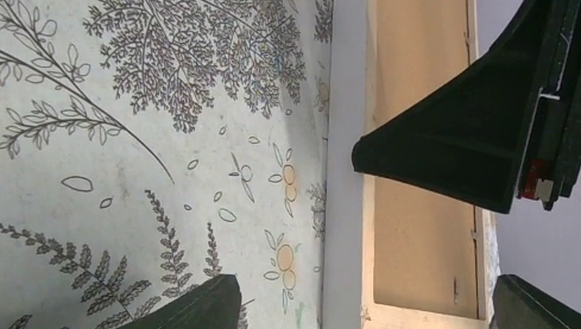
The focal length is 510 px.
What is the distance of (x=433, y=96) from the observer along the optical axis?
0.220 metres

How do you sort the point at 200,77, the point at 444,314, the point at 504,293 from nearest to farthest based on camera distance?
the point at 504,293 < the point at 200,77 < the point at 444,314

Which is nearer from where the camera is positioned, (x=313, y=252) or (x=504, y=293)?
(x=504, y=293)

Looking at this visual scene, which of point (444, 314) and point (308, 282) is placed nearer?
point (308, 282)

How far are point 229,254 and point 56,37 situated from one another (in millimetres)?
86

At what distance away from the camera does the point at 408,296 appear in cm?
30.9

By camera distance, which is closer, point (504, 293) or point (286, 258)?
point (504, 293)

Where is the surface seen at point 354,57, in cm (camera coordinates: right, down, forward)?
(3.5, -5.6, 27.4)

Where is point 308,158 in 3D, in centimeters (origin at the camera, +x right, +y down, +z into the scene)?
(0.9, -0.2, 24.6)

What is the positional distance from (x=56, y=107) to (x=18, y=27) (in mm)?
19

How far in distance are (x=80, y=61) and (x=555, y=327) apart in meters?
0.132

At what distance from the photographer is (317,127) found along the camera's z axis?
25.8 centimetres

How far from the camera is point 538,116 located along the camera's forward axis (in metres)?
0.203

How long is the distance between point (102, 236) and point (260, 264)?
73 mm

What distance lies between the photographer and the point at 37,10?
0.453 feet

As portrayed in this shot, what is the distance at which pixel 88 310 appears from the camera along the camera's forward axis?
136mm

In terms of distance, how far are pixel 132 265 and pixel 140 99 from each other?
4.9 centimetres

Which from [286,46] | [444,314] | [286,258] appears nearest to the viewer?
[286,258]

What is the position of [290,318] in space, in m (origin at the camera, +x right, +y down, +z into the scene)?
(0.000, 0.066, 0.215)

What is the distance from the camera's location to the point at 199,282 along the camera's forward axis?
6.73 inches

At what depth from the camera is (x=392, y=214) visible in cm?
30.6

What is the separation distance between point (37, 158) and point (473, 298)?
1.455 feet

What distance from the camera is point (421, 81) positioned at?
0.383m
